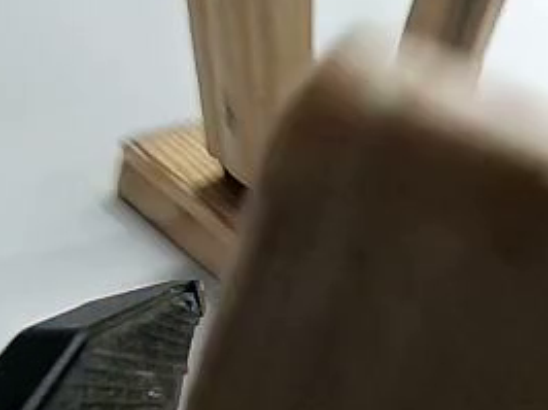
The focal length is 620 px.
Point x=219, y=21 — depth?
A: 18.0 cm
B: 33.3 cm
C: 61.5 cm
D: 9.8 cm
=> A
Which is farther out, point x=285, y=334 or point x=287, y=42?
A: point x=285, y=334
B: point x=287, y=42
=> B
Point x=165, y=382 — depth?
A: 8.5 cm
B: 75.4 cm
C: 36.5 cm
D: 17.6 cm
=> A
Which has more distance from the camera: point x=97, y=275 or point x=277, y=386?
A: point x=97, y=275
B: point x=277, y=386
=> A
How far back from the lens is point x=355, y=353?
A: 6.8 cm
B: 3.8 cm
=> A
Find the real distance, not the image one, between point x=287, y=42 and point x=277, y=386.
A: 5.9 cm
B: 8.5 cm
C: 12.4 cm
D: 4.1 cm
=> C
